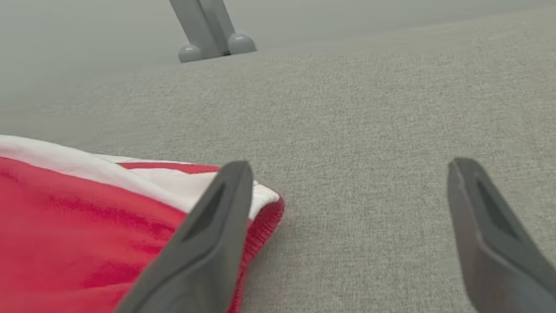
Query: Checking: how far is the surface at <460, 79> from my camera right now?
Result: ~308 millimeters
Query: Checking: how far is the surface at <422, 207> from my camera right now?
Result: ~238 millimeters
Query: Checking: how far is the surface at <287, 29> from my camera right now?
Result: ~695 millimeters
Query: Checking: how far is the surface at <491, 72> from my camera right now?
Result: ~306 millimeters
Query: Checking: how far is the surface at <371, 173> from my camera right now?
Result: ~264 millimeters
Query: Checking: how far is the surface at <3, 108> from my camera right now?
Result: ~469 millimeters
